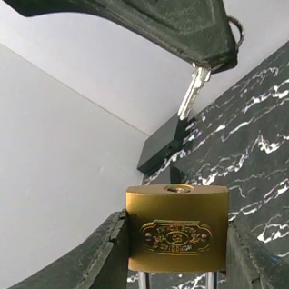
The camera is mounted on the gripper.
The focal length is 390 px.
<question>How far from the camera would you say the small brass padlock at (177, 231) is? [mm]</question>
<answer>136 mm</answer>
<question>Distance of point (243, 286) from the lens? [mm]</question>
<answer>89 mm</answer>
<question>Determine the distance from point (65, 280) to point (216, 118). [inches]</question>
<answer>29.3 in</answer>
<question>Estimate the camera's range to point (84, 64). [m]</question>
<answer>0.927 m</answer>
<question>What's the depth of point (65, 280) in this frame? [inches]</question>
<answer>3.3 in</answer>
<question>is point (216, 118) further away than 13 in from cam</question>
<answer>Yes</answer>
